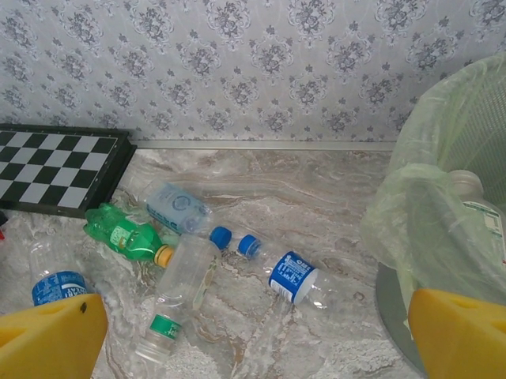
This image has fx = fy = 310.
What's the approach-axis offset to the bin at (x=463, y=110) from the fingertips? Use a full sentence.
The axial distance from the jaws to the bin at (x=463, y=110) is 19.2 cm.
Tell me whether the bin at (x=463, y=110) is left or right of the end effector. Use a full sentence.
For alignment with the bin at (x=463, y=110), the direction of travel is right.
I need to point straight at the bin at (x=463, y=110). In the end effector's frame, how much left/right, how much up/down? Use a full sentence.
The in-plane displacement from the gripper axis to the bin at (x=463, y=110) amounts to 17.7 cm to the right and 2.2 cm up.
